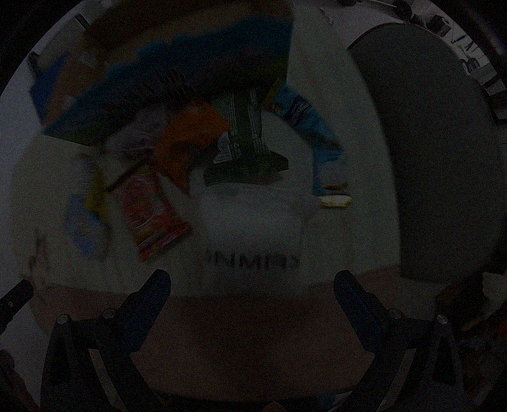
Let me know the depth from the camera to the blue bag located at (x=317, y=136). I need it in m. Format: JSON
{"answer_m": 0.192}
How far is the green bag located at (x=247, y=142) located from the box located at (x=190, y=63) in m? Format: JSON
{"answer_m": 0.101}
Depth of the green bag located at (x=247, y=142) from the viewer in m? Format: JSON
{"answer_m": 0.172}
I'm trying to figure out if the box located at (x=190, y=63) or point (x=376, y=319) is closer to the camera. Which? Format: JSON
{"answer": "point (x=376, y=319)"}
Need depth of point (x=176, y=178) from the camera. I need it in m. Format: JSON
{"answer_m": 0.191}
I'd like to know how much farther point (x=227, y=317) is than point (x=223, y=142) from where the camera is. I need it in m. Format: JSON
{"answer_m": 0.033}
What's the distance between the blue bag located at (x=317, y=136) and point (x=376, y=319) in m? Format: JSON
{"answer_m": 0.183}
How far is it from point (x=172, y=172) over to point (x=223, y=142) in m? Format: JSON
{"answer_m": 0.063}
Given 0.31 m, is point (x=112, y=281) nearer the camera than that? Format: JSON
{"answer": true}
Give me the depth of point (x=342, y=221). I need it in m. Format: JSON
{"answer_m": 0.200}
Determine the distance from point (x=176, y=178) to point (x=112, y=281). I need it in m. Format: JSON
{"answer_m": 0.179}
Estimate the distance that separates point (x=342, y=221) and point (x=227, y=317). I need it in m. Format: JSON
{"answer_m": 0.170}
